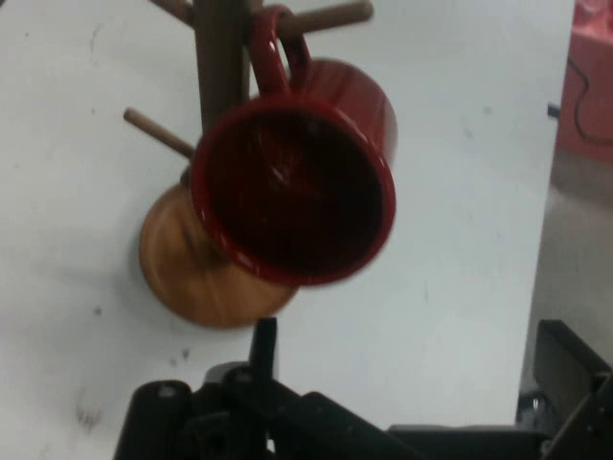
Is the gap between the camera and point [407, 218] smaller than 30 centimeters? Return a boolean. false
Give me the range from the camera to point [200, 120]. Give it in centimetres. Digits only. 58.8
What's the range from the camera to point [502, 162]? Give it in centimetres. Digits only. 61.2
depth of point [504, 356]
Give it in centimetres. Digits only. 51.8
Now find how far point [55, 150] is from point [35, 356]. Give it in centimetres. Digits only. 19.5
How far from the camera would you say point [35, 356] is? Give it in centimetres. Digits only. 46.8
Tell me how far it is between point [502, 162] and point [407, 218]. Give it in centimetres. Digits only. 12.9
